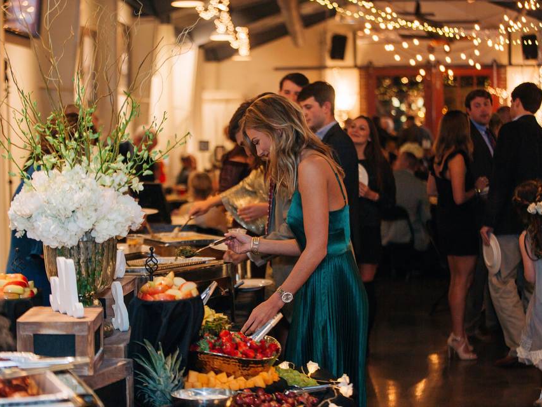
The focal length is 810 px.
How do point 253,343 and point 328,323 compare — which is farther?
point 328,323

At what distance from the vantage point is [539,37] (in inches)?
249

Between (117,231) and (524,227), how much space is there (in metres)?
3.30

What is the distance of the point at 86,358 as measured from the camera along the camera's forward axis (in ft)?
5.99

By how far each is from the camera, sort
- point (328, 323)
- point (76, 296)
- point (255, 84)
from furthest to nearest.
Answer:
point (255, 84)
point (328, 323)
point (76, 296)

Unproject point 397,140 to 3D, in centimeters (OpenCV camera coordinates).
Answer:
(187, -93, 1197)

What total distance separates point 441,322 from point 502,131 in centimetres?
219

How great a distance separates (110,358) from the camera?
2.12m

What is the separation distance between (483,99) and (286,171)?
3.17 metres

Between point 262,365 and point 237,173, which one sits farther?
point 237,173

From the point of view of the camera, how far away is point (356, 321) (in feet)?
9.76

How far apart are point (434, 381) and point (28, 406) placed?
373cm

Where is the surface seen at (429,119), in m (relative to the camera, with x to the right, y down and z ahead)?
(3.52, -1.87, 17.96)

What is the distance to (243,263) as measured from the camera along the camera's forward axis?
593 cm

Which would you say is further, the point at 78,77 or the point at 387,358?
the point at 387,358

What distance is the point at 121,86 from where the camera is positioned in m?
12.6

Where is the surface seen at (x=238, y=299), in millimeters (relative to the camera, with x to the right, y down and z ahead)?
(-153, 452, 3834)

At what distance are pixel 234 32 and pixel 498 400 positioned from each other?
8.74 m

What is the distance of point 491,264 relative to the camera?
505cm

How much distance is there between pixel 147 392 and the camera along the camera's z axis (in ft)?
7.15

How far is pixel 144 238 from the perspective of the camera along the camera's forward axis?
14.8 ft

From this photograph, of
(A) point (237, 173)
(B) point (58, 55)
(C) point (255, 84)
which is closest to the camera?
(A) point (237, 173)

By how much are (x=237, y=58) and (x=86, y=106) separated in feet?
55.1
